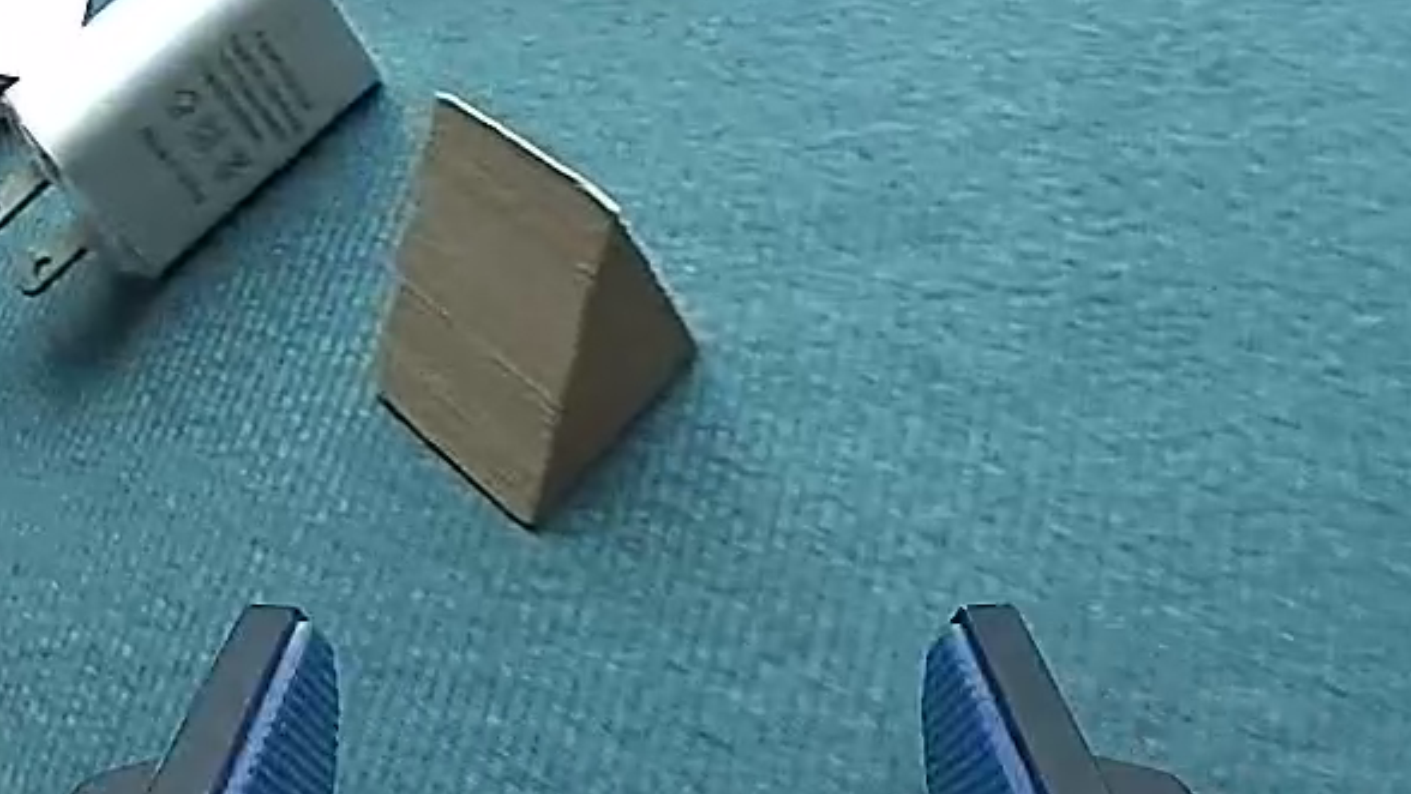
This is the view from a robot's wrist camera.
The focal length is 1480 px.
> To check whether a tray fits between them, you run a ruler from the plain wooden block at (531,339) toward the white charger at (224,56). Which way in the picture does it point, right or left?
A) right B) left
B
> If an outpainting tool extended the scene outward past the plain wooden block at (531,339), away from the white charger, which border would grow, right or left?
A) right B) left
A
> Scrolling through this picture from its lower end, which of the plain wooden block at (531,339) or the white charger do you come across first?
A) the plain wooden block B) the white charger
A
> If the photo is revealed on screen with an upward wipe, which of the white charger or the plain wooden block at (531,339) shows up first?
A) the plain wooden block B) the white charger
A
